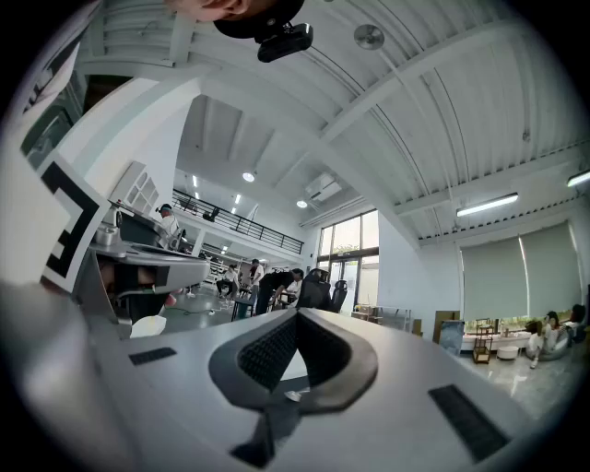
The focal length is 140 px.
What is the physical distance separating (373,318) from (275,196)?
7.227 m

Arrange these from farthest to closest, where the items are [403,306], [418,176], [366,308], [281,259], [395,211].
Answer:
1. [281,259]
2. [366,308]
3. [403,306]
4. [395,211]
5. [418,176]

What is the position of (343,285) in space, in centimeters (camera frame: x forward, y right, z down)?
(224.0, 75.8, 76.4)

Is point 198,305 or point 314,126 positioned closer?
point 314,126

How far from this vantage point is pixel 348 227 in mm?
6244

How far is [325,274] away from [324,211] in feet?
18.001

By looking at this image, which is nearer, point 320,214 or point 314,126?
point 314,126

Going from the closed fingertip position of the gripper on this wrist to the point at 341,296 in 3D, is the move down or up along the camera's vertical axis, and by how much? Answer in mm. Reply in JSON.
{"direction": "down", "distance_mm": 893}

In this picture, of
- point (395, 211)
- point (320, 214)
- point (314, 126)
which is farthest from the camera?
point (320, 214)

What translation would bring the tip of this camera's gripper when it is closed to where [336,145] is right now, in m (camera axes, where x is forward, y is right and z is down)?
(1.329, 0.450, -1.178)

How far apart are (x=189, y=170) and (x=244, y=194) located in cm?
310.5

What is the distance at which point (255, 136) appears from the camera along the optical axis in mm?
4932

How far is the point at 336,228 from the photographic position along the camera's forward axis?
6.876m

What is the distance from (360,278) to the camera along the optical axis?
483.3 centimetres

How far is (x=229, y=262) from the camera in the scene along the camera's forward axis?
6.900m

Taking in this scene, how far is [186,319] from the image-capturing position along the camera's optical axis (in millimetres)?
1610

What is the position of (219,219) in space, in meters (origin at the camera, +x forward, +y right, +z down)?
(6.265, -3.849, -0.996)

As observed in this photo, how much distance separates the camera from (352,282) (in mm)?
5070

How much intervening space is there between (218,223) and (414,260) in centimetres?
760.6

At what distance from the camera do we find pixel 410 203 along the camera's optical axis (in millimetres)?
2056

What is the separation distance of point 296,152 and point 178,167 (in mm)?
5792

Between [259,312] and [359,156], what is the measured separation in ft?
9.028

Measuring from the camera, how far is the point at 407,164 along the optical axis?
1.487 metres

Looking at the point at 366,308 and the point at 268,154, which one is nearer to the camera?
the point at 366,308

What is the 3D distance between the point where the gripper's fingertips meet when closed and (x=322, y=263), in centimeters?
687.5

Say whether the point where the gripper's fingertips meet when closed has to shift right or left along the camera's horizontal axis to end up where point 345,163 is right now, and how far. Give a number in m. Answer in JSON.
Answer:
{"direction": "right", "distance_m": 0.576}

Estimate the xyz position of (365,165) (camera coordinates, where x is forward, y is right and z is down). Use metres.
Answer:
(1.689, 0.926, -1.035)
